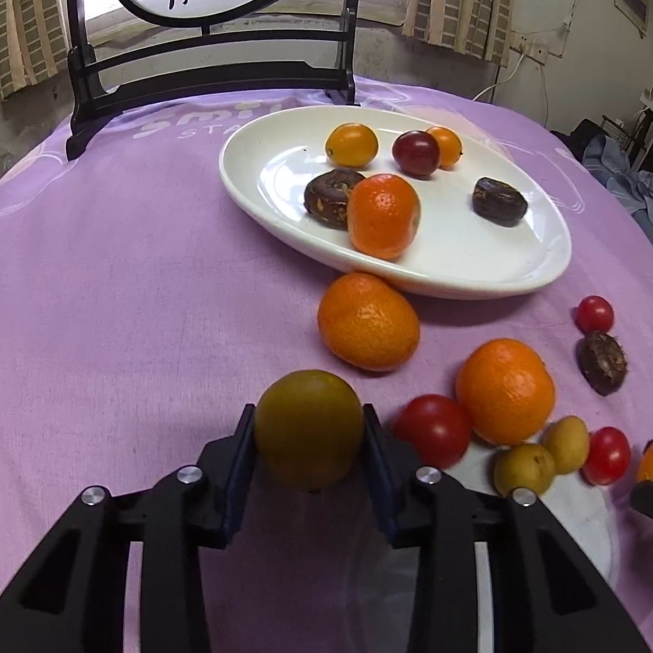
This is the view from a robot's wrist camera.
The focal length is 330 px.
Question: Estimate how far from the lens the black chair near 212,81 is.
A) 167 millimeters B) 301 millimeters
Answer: B

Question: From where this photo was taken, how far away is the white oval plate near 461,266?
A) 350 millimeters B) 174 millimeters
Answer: B

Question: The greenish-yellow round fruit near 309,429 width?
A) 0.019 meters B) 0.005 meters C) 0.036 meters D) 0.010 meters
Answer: C

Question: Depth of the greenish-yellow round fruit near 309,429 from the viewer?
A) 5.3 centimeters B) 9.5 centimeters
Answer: B

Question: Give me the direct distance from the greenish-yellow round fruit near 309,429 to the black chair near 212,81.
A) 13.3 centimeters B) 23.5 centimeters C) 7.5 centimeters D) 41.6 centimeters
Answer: D

